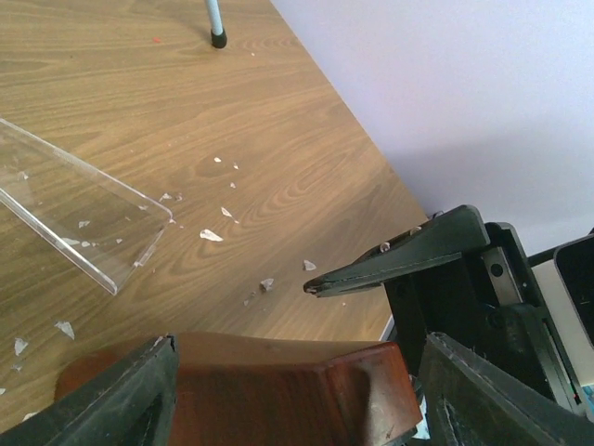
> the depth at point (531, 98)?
about 21.5 in
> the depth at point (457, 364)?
about 2.9 in
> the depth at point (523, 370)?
about 5.7 in
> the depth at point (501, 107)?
about 22.4 in
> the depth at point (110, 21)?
about 14.5 in
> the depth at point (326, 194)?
about 18.9 in
